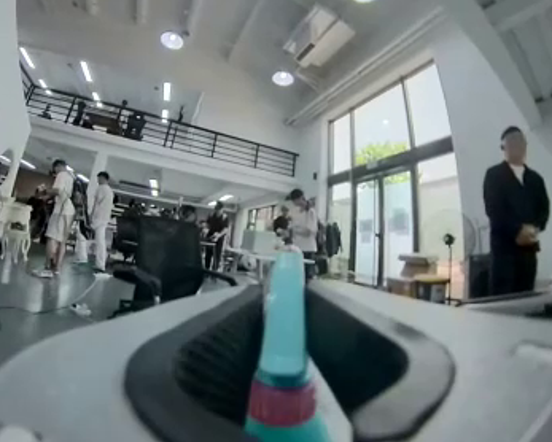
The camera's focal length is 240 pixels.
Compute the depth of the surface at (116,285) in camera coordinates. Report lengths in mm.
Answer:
2766 mm
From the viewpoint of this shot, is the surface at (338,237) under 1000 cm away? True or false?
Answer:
True
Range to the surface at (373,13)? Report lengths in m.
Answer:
3.545 m
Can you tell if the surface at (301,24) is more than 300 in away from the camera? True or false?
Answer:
False
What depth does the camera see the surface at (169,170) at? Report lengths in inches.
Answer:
211.3 in
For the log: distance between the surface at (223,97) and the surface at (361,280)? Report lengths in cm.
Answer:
550.4 cm
